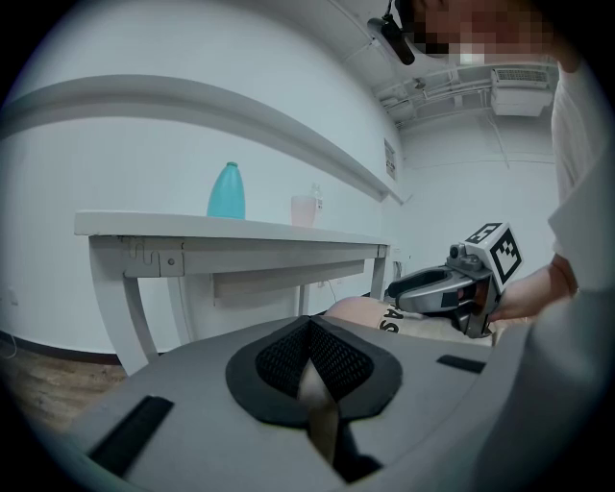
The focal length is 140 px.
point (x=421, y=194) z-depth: 81 inches
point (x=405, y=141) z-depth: 86 inches
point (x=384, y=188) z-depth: 70 inches
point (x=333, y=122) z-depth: 39 inches
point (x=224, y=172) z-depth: 10 inches
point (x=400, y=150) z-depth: 85 inches
